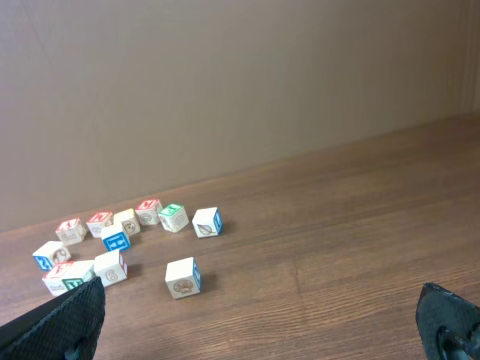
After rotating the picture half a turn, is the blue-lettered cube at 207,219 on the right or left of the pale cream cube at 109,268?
left
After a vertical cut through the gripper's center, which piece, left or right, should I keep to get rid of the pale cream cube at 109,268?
right
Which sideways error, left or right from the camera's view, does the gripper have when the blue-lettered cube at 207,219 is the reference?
right
